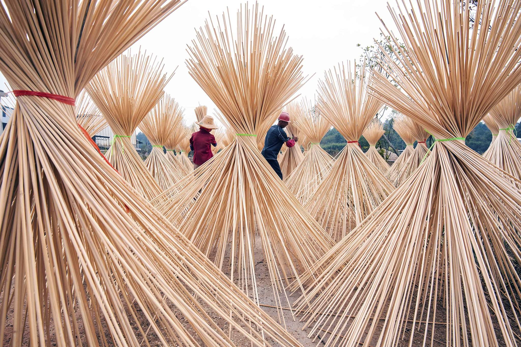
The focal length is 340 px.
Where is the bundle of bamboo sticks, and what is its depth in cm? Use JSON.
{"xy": [351, 163], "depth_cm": 383.6}
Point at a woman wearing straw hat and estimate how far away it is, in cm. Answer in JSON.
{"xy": [203, 141], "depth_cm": 486.4}
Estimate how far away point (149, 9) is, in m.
1.651
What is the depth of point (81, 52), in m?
1.615
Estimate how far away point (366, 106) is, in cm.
380.6
